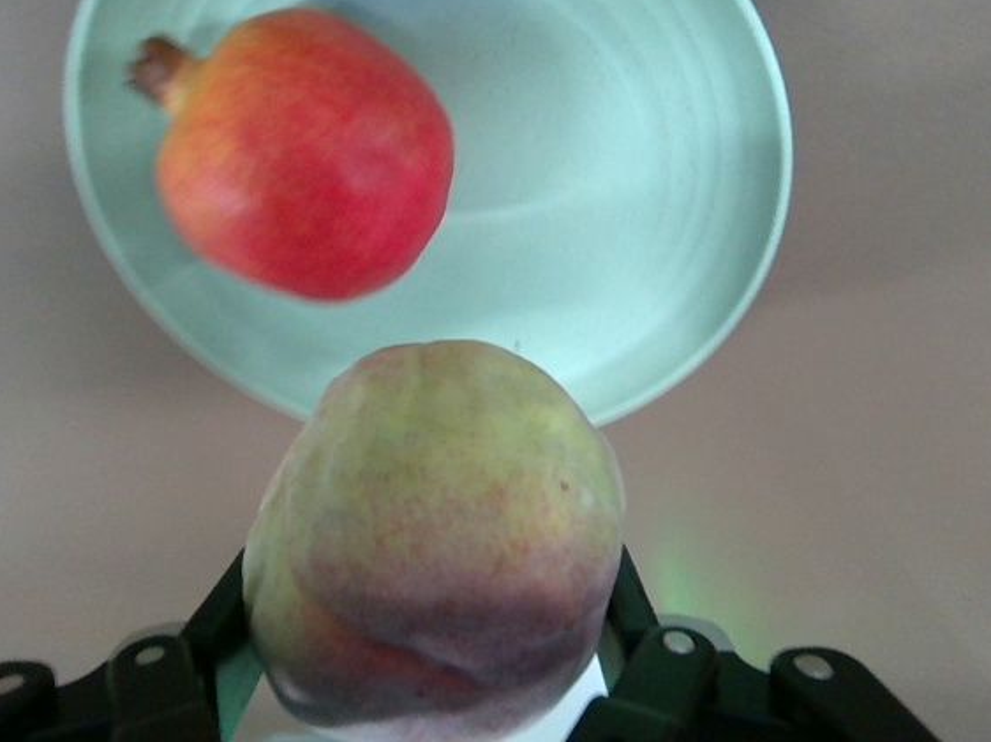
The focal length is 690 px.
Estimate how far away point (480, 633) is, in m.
0.102
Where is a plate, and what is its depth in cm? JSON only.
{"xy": [589, 44], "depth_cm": 19.7}
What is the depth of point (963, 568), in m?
0.370
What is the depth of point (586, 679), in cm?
37.2
